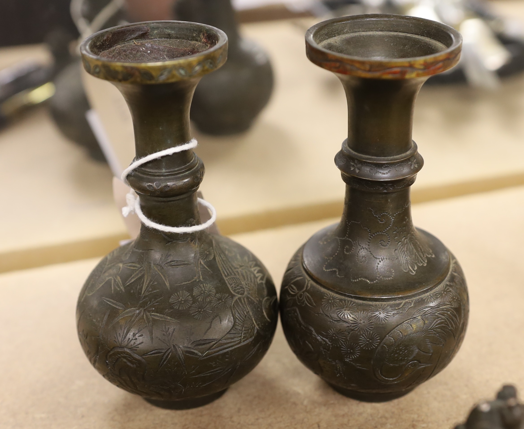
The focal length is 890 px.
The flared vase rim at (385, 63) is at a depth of 13 inches.
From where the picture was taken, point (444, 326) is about 15 inches away.
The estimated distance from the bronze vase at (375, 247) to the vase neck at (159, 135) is 4 inches.
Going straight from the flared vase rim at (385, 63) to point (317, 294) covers 4 inches.
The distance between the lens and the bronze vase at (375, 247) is 15 inches.
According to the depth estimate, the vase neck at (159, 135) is 14 inches from the camera.
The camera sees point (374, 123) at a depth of 14 inches.
